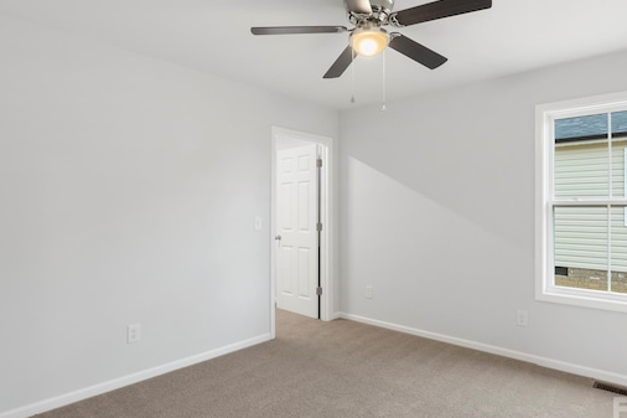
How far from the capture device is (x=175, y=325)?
3284mm

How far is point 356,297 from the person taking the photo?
14.9 feet

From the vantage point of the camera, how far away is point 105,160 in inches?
115

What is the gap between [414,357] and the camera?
133 inches

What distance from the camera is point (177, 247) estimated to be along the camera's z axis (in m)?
3.30

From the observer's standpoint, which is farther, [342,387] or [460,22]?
[342,387]

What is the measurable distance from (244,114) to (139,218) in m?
1.34

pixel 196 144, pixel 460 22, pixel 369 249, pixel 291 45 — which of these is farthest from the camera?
pixel 369 249

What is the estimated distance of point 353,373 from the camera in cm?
309

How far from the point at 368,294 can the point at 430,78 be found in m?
2.40

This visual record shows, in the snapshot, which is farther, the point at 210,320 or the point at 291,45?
the point at 210,320

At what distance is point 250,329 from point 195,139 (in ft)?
6.00

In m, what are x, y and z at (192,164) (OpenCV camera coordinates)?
(-1.01, -0.38, 3.38)

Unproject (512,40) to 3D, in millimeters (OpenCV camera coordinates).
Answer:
(1381, -1169, 2579)

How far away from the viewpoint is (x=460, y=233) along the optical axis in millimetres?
3593

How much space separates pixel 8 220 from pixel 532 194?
12.3 ft

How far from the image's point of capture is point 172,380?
3.08m

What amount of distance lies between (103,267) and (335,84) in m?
2.44

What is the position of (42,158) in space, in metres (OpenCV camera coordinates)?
(-1.74, -0.33, 2.66)

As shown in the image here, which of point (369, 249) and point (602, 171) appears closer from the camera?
point (602, 171)

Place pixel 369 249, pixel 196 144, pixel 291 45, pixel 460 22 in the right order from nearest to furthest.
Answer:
1. pixel 460 22
2. pixel 291 45
3. pixel 196 144
4. pixel 369 249

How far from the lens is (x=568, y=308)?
298cm

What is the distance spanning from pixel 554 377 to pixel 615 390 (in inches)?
15.2
